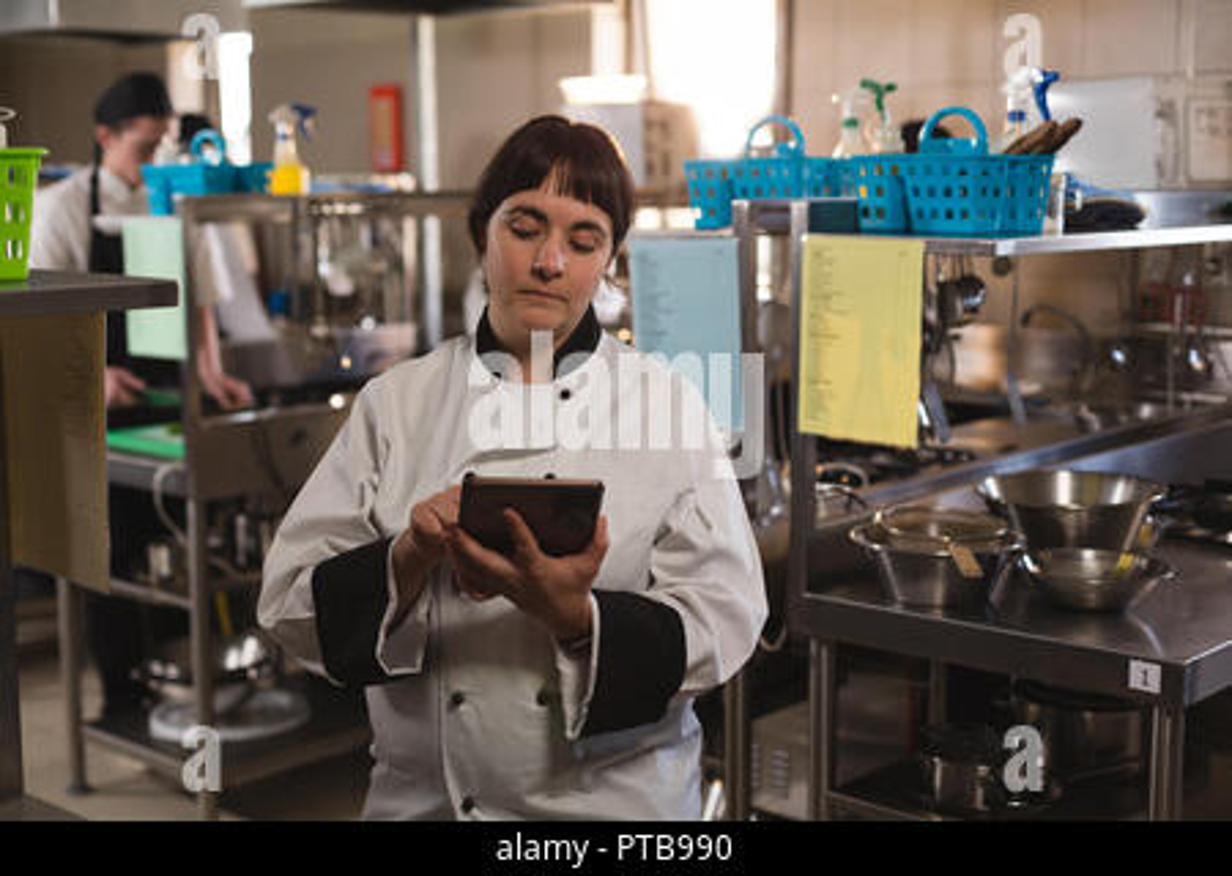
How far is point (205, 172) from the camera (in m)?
3.512
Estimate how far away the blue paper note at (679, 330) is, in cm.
240.4
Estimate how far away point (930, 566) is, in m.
2.307
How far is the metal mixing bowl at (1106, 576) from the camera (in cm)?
229.1
